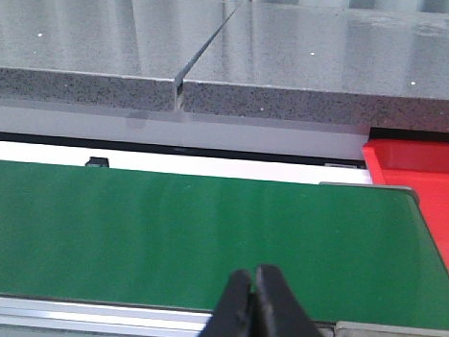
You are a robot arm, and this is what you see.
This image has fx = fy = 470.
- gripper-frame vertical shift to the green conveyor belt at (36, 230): down: 0.071 metres
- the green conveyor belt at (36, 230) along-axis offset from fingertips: 0.178 metres
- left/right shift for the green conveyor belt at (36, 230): left: 0.143 metres
